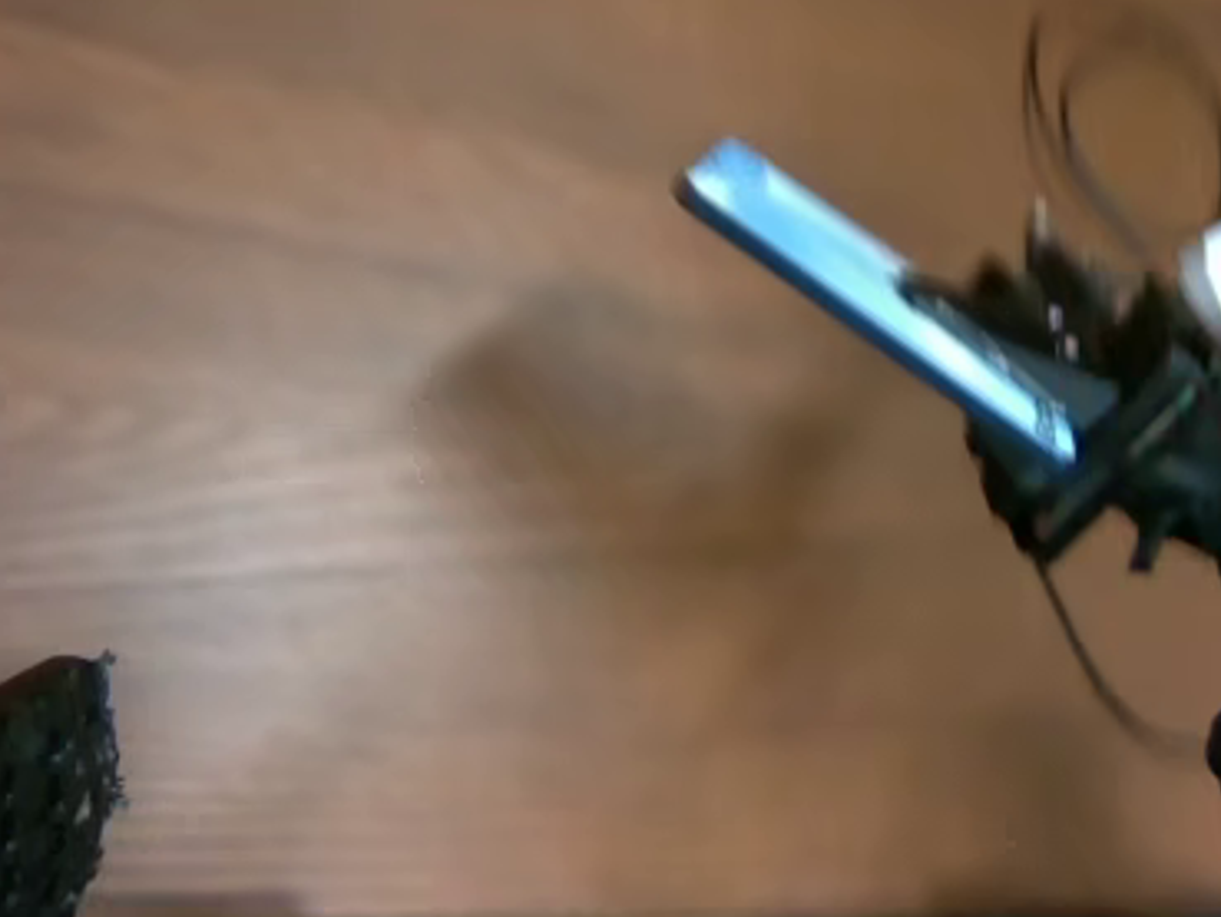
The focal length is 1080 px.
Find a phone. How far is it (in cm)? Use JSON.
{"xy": [742, 193], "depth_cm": 37.9}
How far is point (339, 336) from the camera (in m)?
0.493
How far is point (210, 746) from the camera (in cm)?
42.7
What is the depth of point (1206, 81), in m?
0.848
